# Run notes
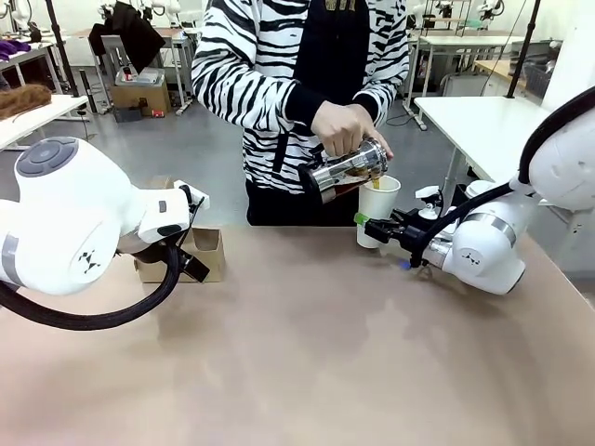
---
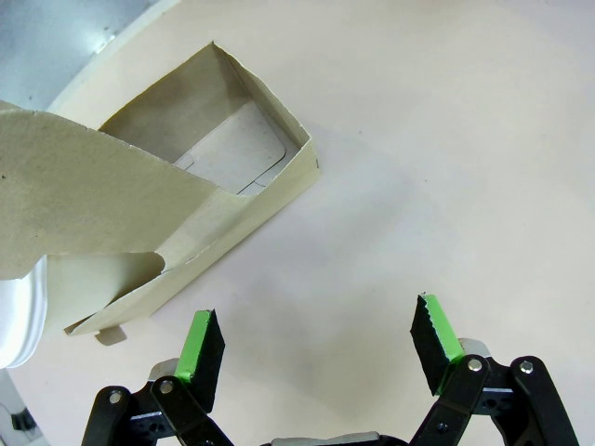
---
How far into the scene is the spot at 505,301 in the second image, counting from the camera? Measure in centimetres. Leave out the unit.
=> 21.7
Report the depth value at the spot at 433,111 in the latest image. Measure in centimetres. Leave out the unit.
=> 23.3
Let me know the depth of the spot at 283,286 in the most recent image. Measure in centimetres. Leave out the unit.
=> 24.1
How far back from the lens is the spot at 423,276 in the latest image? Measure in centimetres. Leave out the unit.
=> 22.7
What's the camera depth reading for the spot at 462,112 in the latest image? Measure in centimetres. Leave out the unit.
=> 22.9
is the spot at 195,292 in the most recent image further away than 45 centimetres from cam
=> nope
